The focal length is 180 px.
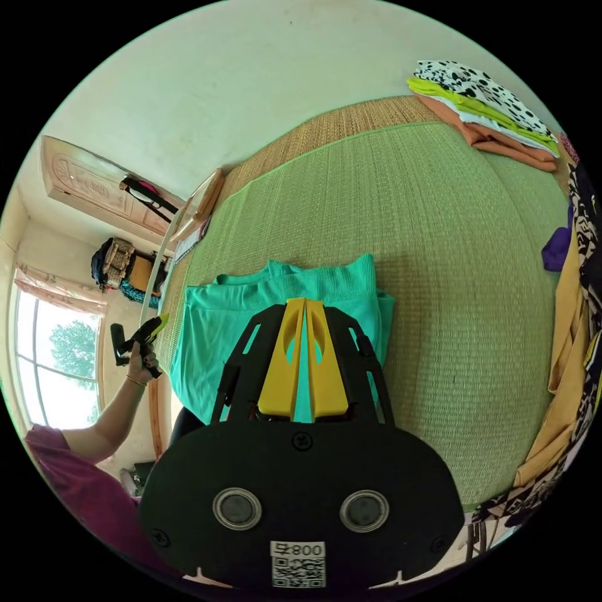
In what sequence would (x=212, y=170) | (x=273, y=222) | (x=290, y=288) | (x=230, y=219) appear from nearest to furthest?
1. (x=290, y=288)
2. (x=273, y=222)
3. (x=230, y=219)
4. (x=212, y=170)

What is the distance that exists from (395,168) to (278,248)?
0.980 feet

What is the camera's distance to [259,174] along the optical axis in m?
0.531

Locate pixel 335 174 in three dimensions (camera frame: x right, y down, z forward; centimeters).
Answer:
(7.5, -30.0, 33.1)

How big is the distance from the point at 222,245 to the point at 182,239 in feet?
1.542

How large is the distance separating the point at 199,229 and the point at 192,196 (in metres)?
0.460

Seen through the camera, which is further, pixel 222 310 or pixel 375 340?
pixel 222 310

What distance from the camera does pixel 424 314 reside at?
191 mm

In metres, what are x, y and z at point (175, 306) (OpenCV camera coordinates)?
(-0.583, 0.001, 0.679)

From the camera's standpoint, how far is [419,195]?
221mm

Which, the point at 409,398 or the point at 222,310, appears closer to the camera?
the point at 409,398

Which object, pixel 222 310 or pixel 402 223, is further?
pixel 222 310

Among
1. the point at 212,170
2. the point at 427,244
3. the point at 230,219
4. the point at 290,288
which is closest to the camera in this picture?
the point at 427,244

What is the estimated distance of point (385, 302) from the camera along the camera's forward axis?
20.7 cm

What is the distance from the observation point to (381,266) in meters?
0.238

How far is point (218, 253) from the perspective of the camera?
1.772 feet

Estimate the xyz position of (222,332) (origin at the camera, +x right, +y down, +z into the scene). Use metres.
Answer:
(-0.190, 0.062, 0.387)

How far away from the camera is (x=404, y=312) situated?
0.206m

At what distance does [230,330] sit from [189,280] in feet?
1.442

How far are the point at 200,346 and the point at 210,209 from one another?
2.119ft

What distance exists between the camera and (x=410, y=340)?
0.194m

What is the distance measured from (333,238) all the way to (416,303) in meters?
0.178

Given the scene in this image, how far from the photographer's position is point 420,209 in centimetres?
21.7
